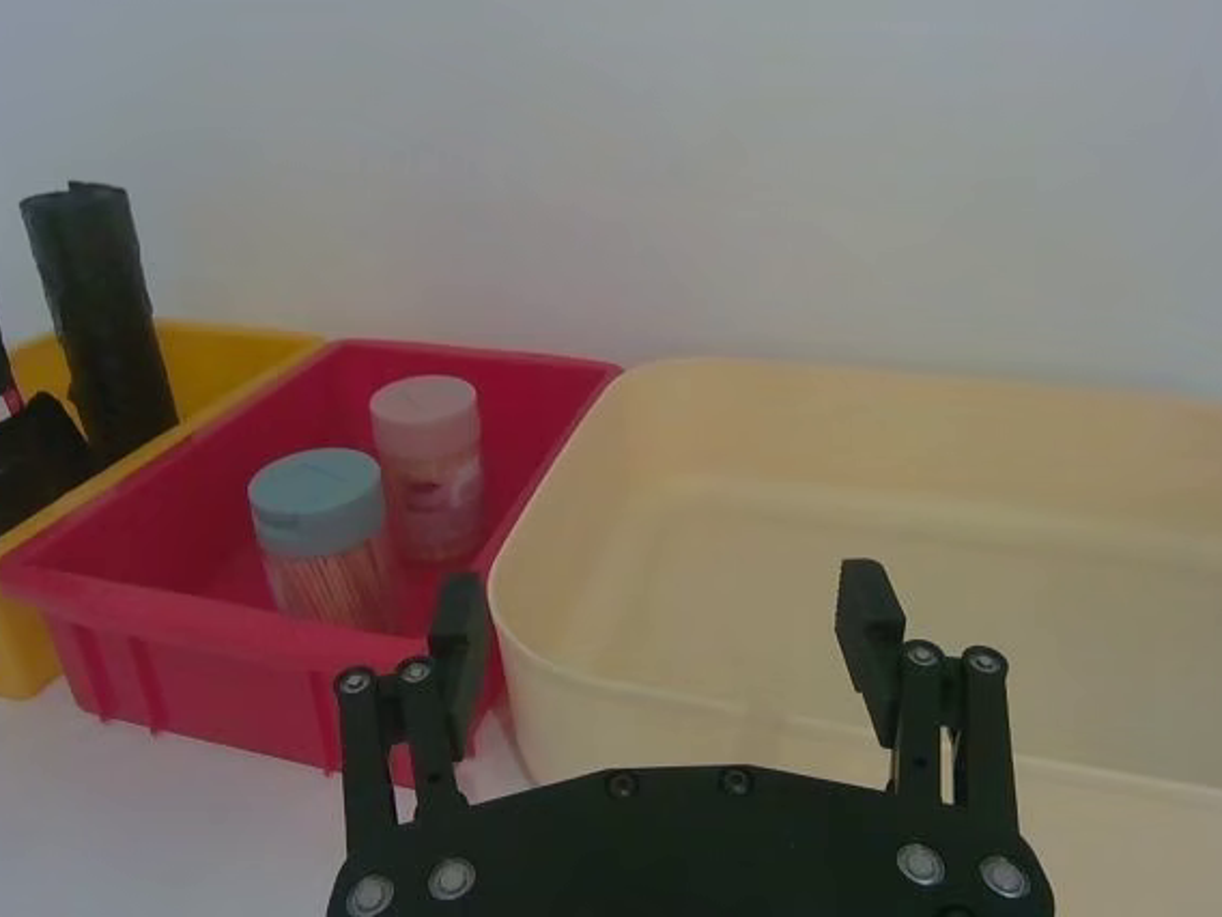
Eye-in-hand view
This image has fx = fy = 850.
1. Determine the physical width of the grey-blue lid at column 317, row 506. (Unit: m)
Probably around 0.044 m.
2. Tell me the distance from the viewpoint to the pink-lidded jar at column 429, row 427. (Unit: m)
0.335 m, roughly.
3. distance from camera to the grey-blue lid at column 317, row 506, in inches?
It's roughly 11.3 in from the lens.
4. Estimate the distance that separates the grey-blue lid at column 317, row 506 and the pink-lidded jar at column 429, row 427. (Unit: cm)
About 6.1 cm.
